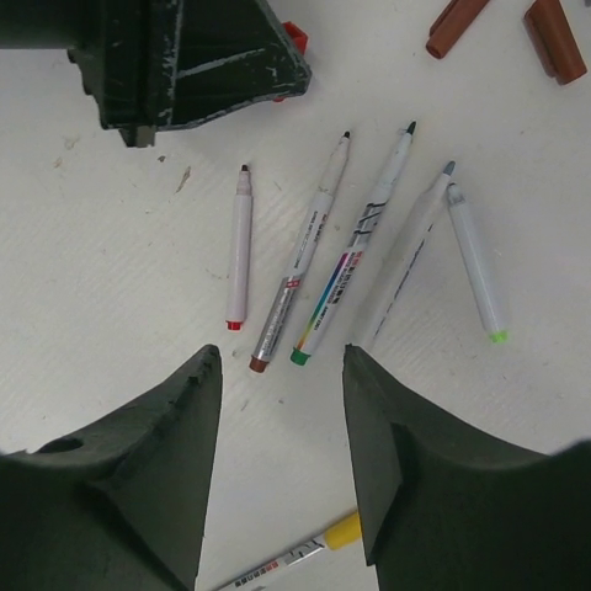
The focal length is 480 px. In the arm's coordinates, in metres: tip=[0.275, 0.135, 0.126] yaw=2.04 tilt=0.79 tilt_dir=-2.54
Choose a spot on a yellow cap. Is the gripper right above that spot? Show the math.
Yellow cap: at (347, 530)
Going straight down, the gripper lands at: (309, 313)
Offset right in the picture ≈ 0.023 m
Offset up in the picture ≈ -0.118 m
Picture right, in the arm's axes = (cos(yaw), sin(yaw)) = (cos(2.04), sin(2.04)) = (-0.452, 0.892)
Picture up, in the arm's axes = (-sin(yaw), cos(yaw)) = (-0.892, -0.452)
Move = offset right × picture right + offset up × picture up = 0.023 × (-0.452, 0.892) + (-0.118) × (-0.892, -0.452) = (0.095, 0.074) m
Target = tip + move = (0.275, 0.135) + (0.095, 0.074) = (0.370, 0.209) m
Distance to move = √(0.095² + 0.074²) = 0.120 m
Lined up (within 0.02 m)? 0.120 ≥ 0.02, so no
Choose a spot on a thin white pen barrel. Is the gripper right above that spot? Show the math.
Thin white pen barrel: at (243, 203)
Going straight down, the gripper lands at: (309, 313)
Offset right in the picture ≈ -0.035 m
Offset up in the picture ≈ 0.056 m
Picture right, in the arm's axes = (cos(yaw), sin(yaw)) = (cos(2.04), sin(2.04)) = (-0.452, 0.892)
Picture up, in the arm's axes = (-sin(yaw), cos(yaw)) = (-0.892, -0.452)
Move = offset right × picture right + offset up × picture up = -0.035 × (-0.452, 0.892) + 0.056 × (-0.892, -0.452) = (-0.034, -0.057) m
Target = tip + move = (0.275, 0.135) + (-0.034, -0.057) = (0.241, 0.078) m
Distance to move = √((-0.034)² + (-0.057)²) = 0.066 m
Lined up (within 0.02 m)? 0.066 ≥ 0.02, so no
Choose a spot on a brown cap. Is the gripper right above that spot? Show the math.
Brown cap: at (552, 37)
Going straight down, the gripper lands at: (309, 313)
Offset right in the picture ≈ 0.111 m
Offset up in the picture ≈ 0.131 m
Picture right, in the arm's axes = (cos(yaw), sin(yaw)) = (cos(2.04), sin(2.04)) = (-0.452, 0.892)
Picture up, in the arm's axes = (-sin(yaw), cos(yaw)) = (-0.892, -0.452)
Move = offset right × picture right + offset up × picture up = 0.111 × (-0.452, 0.892) + 0.131 × (-0.892, -0.452) = (-0.167, 0.040) m
Target = tip + move = (0.275, 0.135) + (-0.167, 0.040) = (0.108, 0.175) m
Distance to move = √((-0.167)² + 0.040²) = 0.172 m
Lined up (within 0.02 m)? 0.172 ≥ 0.02, so no
